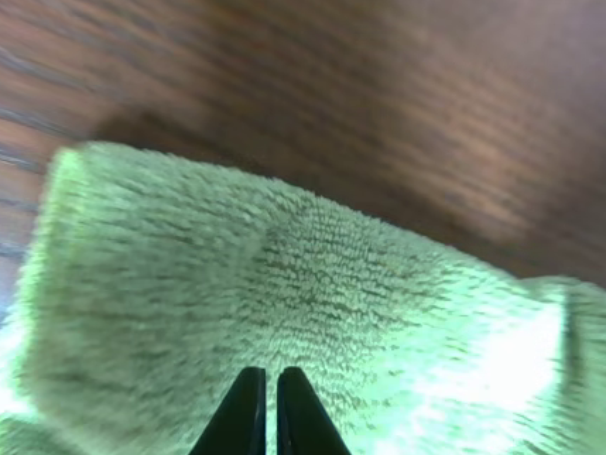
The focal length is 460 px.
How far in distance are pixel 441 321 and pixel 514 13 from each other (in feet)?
0.36

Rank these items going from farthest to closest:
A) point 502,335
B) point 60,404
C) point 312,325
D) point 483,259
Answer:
point 483,259 → point 502,335 → point 312,325 → point 60,404

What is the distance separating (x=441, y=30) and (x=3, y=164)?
13.3 cm

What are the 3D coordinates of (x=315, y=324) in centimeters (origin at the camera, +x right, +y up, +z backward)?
(0.3, -2.6, -12.4)

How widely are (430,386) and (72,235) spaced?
0.350 feet

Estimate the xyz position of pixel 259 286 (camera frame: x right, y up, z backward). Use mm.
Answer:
(-12, -15, -118)

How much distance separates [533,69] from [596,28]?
37mm

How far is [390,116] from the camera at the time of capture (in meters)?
0.14

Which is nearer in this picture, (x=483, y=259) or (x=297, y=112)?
(x=297, y=112)

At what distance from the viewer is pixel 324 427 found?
0.07 metres

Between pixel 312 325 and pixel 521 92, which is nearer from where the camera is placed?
pixel 312 325

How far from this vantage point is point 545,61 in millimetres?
171

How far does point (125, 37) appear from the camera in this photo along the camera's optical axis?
0.11 metres

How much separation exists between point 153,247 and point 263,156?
0.04m

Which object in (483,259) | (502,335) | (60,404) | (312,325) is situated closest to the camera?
(60,404)

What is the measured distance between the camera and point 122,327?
0.11 metres

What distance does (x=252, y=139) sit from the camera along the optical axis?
12.7 cm

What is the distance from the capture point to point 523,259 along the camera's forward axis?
17.5 cm

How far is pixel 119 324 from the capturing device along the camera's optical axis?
0.349 feet

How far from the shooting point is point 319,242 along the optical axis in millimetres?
124

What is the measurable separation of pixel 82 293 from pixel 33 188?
0.03 m

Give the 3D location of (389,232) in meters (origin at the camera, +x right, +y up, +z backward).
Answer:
(0.024, -0.001, -0.133)

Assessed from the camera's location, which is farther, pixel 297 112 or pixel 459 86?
pixel 459 86
